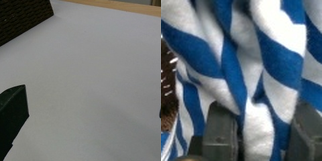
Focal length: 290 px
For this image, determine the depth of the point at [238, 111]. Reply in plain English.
The range from the camera to the point at [238, 111] is 3.4 inches.

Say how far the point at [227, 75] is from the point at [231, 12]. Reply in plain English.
Measured in 3D, the distance from the point at [227, 75] to the point at [231, 12] is 0.7 inches.

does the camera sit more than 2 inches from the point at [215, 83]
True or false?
true

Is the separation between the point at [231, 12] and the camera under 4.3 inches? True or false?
true

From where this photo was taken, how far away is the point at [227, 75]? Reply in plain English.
From where the picture was taken, the point at [227, 75] is about 3.4 inches away.

